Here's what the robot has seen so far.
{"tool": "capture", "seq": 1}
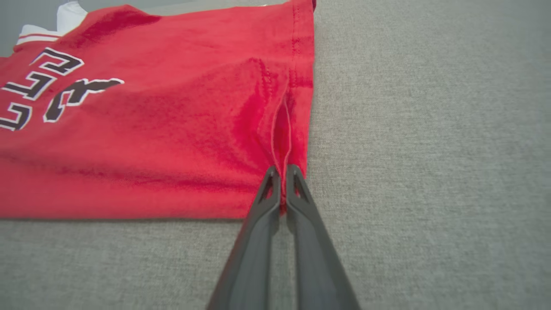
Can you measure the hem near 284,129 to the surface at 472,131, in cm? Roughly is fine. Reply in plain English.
Going straight from the hem near 284,129 to the surface at 472,131 covers 11 centimetres.

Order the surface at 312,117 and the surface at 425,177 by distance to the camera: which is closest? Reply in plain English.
In this photo, of the surface at 312,117 and the surface at 425,177, the one closer to the camera is the surface at 425,177.

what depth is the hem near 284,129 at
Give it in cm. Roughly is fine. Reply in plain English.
From the viewpoint of this photo, the hem near 284,129 is 13 centimetres away.

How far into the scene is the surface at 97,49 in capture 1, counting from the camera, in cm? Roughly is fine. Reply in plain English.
The surface at 97,49 in capture 1 appears at a camera distance of 21 centimetres.

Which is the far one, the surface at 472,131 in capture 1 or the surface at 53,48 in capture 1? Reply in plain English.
Of the surface at 472,131 in capture 1 and the surface at 53,48 in capture 1, the one farther from the camera is the surface at 53,48 in capture 1.

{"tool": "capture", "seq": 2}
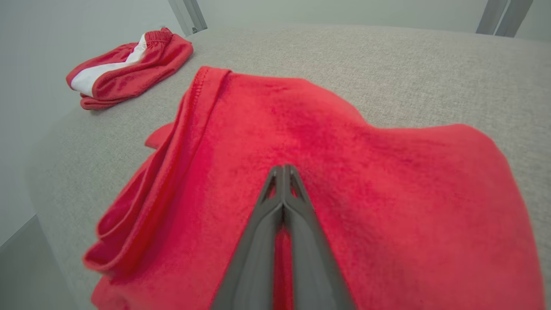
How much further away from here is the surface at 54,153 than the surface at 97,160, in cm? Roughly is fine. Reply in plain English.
The surface at 54,153 is more remote from the camera than the surface at 97,160 by 5 centimetres.

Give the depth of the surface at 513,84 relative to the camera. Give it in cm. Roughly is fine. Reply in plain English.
The camera sees the surface at 513,84 at a depth of 17 centimetres.

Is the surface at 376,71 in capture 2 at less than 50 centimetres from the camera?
Yep

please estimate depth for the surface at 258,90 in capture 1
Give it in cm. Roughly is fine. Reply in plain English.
Along the camera's viewing axis, the surface at 258,90 in capture 1 is 14 centimetres out.

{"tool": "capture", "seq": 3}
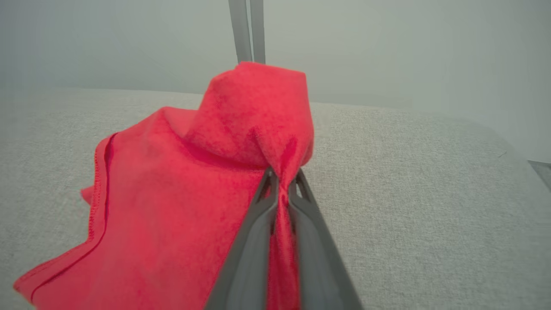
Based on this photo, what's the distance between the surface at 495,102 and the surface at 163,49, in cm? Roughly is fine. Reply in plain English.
Measured point to point, the surface at 495,102 and the surface at 163,49 are 90 centimetres apart.

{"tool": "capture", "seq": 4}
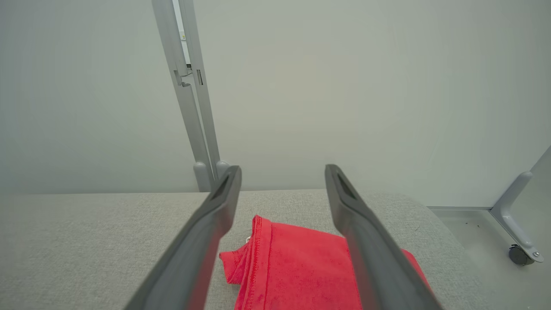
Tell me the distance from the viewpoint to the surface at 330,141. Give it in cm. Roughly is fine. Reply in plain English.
The z-distance from the camera to the surface at 330,141 is 62 centimetres.

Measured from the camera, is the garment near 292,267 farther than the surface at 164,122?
Nope

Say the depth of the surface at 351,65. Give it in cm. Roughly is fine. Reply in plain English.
The distance from the camera to the surface at 351,65 comes out to 51 centimetres.

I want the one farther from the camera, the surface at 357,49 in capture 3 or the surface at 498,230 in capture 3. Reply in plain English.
Of the surface at 357,49 in capture 3 and the surface at 498,230 in capture 3, the more remote from the camera is the surface at 357,49 in capture 3.

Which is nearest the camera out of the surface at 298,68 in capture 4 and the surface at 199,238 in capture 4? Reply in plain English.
Checking the surface at 298,68 in capture 4 against the surface at 199,238 in capture 4, the one with less depth is the surface at 199,238 in capture 4.

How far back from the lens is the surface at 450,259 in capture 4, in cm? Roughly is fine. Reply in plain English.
Along the camera's viewing axis, the surface at 450,259 in capture 4 is 28 centimetres out.

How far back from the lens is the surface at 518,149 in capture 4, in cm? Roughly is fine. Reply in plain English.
Looking through the camera, the surface at 518,149 in capture 4 is about 66 centimetres away.

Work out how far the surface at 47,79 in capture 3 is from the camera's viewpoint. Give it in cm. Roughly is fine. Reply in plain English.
From the lens, the surface at 47,79 in capture 3 is about 65 centimetres away.

